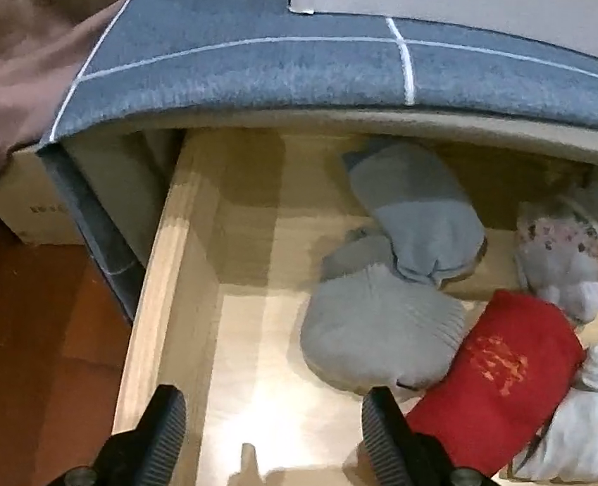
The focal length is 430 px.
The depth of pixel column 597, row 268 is 21.8 cm.
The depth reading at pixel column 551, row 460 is 17.7 cm.
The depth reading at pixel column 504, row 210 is 28.3 cm.
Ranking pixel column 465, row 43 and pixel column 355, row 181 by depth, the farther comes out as pixel column 355, row 181.
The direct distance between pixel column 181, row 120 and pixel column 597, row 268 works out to 24.1 cm.
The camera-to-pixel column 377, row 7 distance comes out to 16.4 cm.
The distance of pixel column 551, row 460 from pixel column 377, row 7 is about 23.3 cm.
